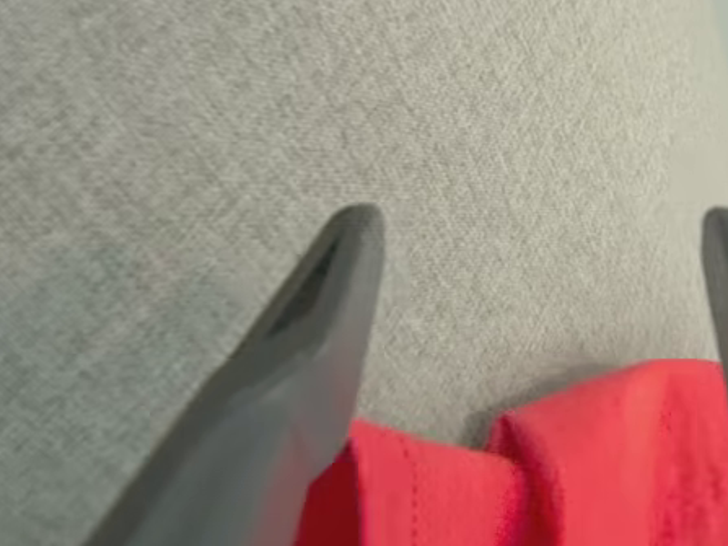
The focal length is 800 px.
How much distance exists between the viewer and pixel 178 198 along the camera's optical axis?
0.125 meters

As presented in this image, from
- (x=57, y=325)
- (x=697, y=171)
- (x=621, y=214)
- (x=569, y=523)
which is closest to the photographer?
(x=57, y=325)

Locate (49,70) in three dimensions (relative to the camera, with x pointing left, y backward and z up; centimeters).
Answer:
(4.0, -11.0, 2.6)

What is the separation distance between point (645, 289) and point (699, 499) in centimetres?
6.9

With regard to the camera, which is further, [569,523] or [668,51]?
[668,51]

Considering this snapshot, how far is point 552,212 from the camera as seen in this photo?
0.649 feet

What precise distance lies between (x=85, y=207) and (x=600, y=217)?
0.479 ft

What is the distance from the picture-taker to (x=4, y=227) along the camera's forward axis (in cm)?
11.0

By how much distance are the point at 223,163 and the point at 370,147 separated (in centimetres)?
3.1

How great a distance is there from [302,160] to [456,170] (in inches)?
1.62

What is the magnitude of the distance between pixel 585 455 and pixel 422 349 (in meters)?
0.047

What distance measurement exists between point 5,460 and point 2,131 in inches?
1.70

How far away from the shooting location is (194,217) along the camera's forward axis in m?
0.127

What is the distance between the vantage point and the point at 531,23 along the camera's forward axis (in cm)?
18.8

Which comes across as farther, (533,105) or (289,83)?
(533,105)

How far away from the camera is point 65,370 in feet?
0.390

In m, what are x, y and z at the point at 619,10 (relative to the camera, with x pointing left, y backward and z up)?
(-0.078, -0.231, 0.081)

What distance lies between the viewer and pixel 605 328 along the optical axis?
223 millimetres

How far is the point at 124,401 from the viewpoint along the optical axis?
0.125m

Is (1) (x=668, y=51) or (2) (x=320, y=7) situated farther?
(1) (x=668, y=51)

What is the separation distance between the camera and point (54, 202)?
4.46 inches

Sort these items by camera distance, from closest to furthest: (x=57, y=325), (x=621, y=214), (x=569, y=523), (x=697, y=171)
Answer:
1. (x=57, y=325)
2. (x=569, y=523)
3. (x=621, y=214)
4. (x=697, y=171)

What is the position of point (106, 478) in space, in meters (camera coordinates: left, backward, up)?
(0.036, -0.126, -0.029)
